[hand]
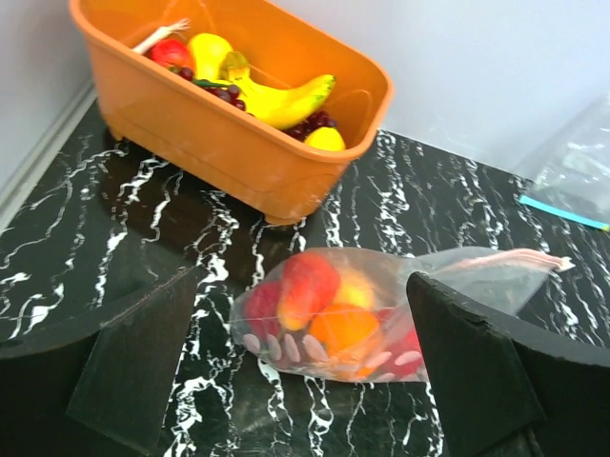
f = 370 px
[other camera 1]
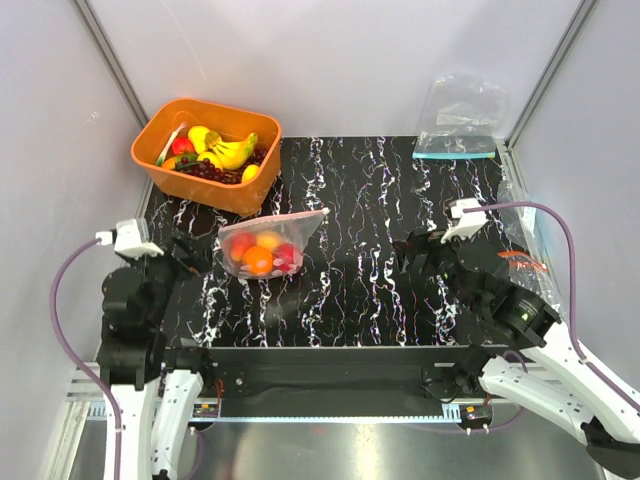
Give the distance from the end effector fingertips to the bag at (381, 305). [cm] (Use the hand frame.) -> ~20.1 centimetres
